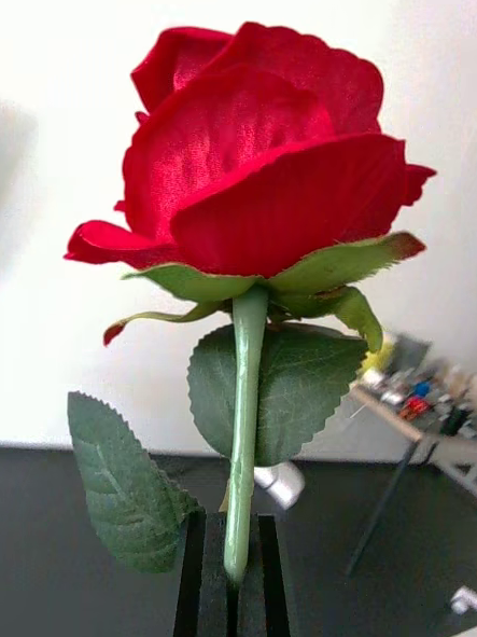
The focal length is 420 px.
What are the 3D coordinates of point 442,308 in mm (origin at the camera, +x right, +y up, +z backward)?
(1246, 60, -2585)

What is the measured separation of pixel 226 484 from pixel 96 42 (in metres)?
1.968

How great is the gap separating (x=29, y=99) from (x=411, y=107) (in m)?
1.661

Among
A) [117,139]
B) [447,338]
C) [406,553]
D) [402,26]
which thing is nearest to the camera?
[117,139]

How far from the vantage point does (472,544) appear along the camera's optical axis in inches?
96.95

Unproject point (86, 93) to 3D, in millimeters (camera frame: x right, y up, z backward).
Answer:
(-523, 778, -1434)

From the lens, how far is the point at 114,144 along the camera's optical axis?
1.525m

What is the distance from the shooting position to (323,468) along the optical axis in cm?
270.3

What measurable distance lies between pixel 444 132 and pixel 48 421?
2.350 metres

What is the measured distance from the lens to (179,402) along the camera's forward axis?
6.740 ft

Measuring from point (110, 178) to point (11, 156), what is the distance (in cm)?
33.1

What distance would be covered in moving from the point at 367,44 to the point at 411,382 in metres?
1.732

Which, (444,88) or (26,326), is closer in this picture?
(26,326)

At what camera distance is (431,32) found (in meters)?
1.885

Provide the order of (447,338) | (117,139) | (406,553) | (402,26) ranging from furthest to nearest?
(447,338) > (406,553) > (402,26) > (117,139)

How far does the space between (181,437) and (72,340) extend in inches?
30.33

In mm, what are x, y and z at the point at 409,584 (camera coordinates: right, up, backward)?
(792, -1233, -1950)

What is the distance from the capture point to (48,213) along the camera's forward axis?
4.985ft

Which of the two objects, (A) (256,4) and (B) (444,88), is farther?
(B) (444,88)

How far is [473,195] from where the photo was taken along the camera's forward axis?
234.6 cm

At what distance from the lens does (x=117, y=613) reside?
1.315m

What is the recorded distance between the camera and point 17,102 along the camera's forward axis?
1.365 meters

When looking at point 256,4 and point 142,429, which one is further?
point 142,429
